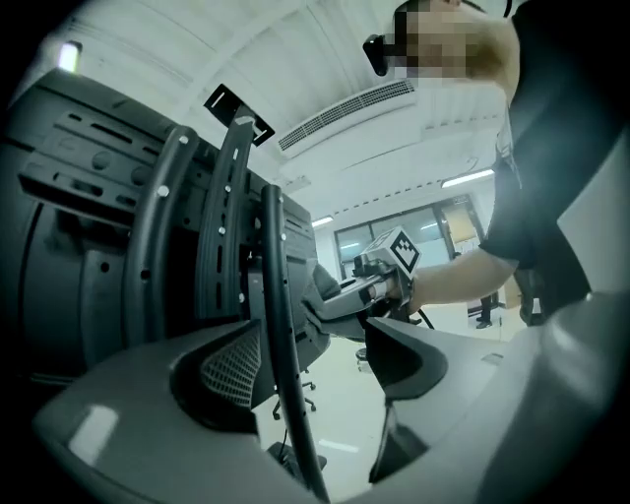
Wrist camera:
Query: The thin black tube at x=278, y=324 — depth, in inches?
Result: ~10.0 inches
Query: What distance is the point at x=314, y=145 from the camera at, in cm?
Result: ~140.0 centimeters
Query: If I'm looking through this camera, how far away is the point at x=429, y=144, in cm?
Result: ~145.9 centimeters
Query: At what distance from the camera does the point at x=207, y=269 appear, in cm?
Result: ~19.9 centimeters
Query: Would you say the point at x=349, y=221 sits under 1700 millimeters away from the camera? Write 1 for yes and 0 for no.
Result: 0
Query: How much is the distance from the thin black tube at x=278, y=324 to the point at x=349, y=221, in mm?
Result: ~3910 millimeters
